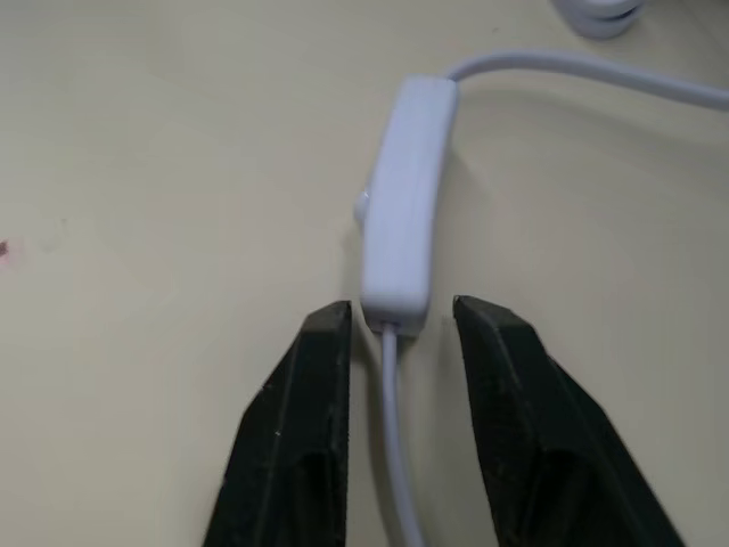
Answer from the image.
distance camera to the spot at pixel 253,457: 6.2 cm
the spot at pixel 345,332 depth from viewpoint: 8.3 cm
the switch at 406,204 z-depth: 9.7 cm
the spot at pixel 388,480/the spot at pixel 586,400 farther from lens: The spot at pixel 388,480
